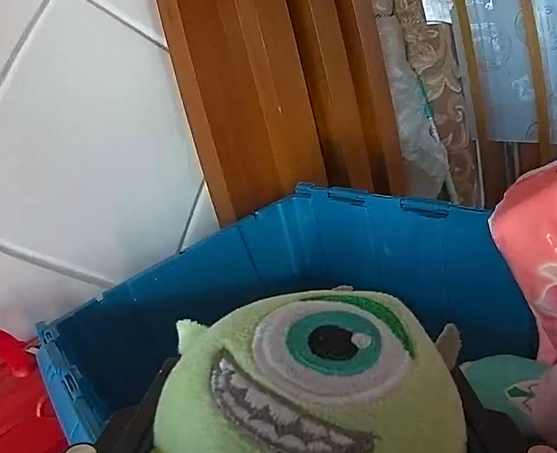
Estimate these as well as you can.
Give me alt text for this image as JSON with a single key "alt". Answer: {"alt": "A plush toy in a plastic bin beside a tiled wall and wooden trim"}
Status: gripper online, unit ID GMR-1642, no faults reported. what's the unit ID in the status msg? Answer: GMR-1642
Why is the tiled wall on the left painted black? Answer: It isn't, the tiles are white.
Along the viewing direction, how far away is the green one-eyed plush monster at x=310, y=415, in cm? Answer: 7.4
How far is it from the spot at x=238, y=343 over to the green one-eyed plush monster at x=310, y=415, in cm? Answer: 2.2
Can you tell if the spot at x=473, y=84 is closer to the camera than the blue plastic bin at x=310, y=242? (Y/N) Answer: N
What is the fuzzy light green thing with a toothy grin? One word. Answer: Plush
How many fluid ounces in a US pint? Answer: 16 fluid ounces
